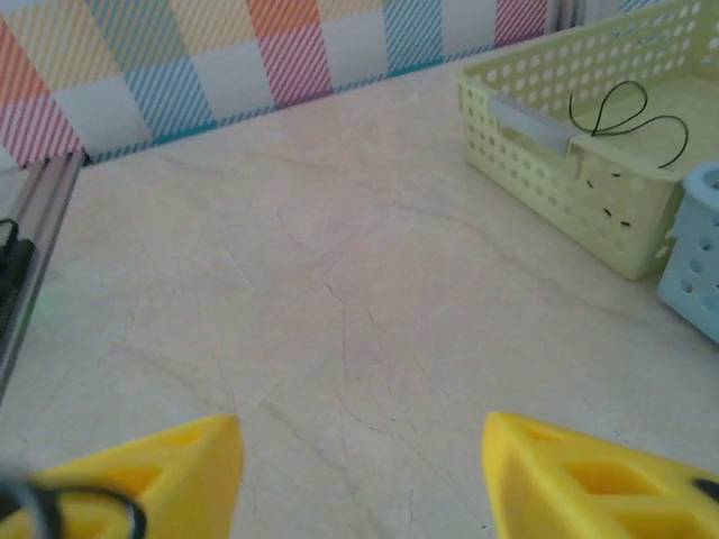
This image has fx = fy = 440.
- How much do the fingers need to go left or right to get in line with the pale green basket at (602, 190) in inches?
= right 5.7
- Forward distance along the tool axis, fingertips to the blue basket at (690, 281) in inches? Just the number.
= 5.4
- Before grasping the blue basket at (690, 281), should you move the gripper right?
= Yes.
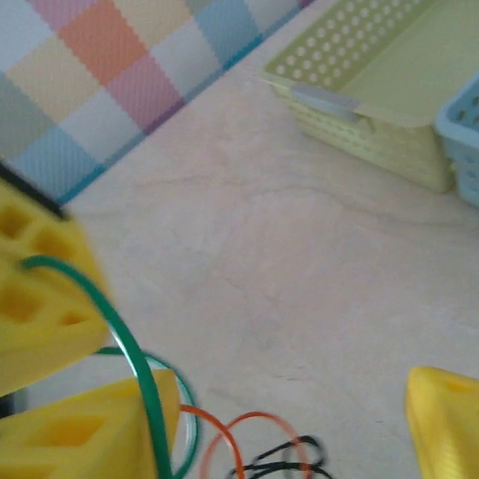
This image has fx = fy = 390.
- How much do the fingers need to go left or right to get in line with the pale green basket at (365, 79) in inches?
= right 3.4
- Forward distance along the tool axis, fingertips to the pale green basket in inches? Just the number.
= 16.0
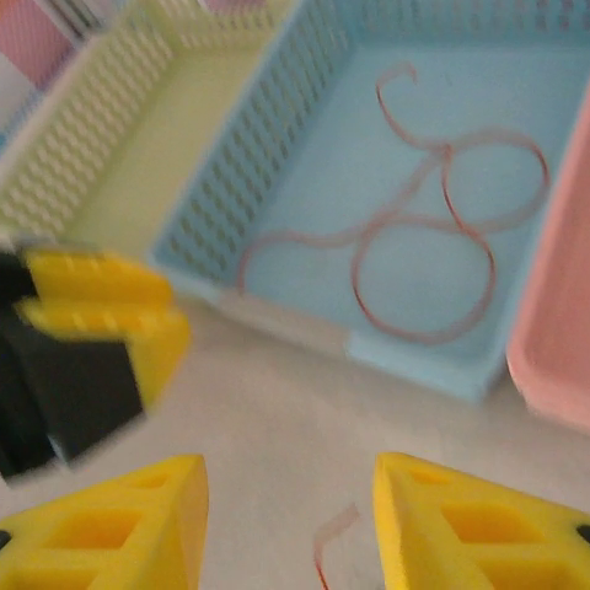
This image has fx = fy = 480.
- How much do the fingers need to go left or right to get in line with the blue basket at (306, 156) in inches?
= right 0.7
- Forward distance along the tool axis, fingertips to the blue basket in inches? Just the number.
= 13.1
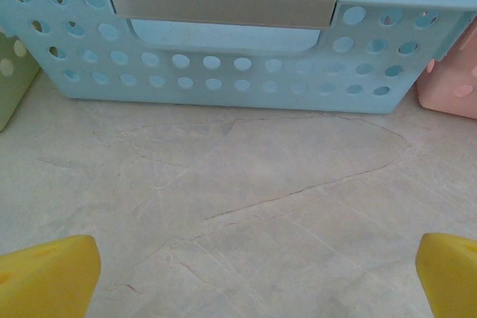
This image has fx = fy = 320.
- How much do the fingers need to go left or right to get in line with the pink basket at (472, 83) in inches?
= right 4.4
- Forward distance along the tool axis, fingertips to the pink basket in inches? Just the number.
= 3.4
